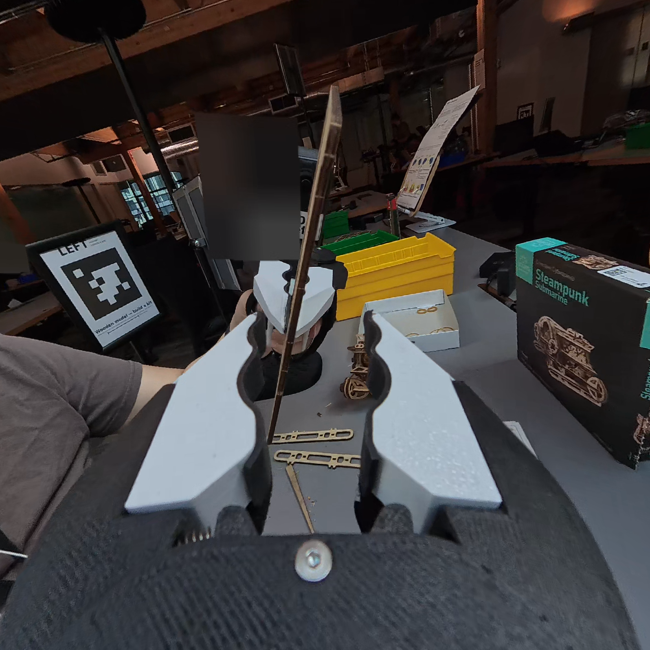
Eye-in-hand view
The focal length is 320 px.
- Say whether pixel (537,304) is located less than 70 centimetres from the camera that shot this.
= yes
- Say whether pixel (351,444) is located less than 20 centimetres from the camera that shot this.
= no
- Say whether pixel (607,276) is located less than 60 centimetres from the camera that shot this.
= yes
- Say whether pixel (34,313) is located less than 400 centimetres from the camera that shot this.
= yes
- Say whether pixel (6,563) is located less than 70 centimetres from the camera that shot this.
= yes
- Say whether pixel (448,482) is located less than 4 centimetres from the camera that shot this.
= no
